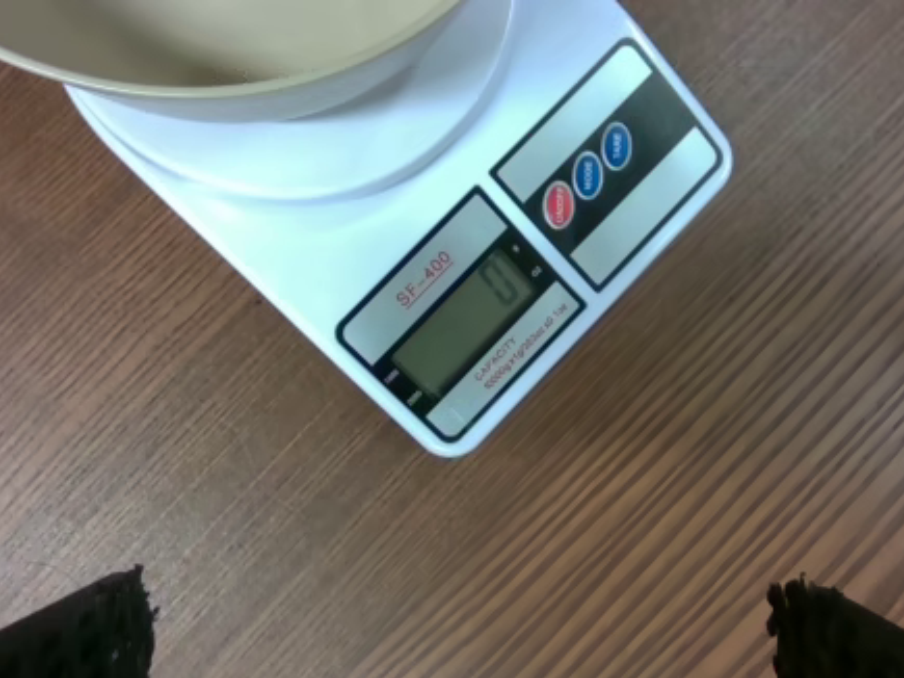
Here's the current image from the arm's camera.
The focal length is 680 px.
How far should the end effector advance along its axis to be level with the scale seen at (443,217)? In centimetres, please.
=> About 14.9 cm.
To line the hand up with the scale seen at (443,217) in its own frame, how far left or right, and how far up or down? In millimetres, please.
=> Left by 11 mm, up by 22 mm.
